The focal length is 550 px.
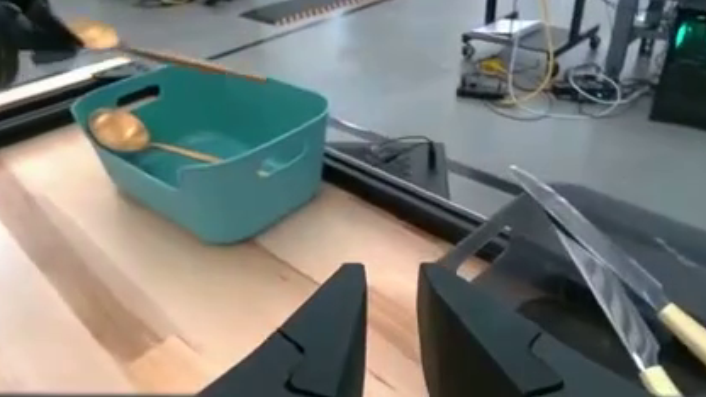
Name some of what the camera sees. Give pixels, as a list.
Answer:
- gold spoon (94, 34)

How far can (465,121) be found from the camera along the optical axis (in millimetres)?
2556

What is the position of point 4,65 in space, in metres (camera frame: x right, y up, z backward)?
(-0.222, 0.085, -0.342)

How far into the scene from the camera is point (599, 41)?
307.2cm

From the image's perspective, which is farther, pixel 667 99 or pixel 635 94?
pixel 635 94

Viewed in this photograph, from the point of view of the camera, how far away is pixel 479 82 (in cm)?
284.2

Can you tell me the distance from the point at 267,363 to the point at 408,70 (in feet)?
10.422

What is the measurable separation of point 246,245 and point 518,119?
2.318m

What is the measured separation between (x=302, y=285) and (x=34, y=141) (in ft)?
1.286

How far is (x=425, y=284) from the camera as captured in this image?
0.096 m

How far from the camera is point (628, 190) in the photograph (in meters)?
2.019

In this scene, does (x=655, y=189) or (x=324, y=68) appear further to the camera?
(x=324, y=68)

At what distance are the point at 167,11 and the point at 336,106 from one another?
222.6 cm

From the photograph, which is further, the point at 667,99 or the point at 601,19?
the point at 601,19

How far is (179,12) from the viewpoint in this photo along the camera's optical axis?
13.627ft

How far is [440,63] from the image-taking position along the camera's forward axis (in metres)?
3.186

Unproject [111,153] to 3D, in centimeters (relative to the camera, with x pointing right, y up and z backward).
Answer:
(-19.9, 3.7, -44.8)

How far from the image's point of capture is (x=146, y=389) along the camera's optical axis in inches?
12.37
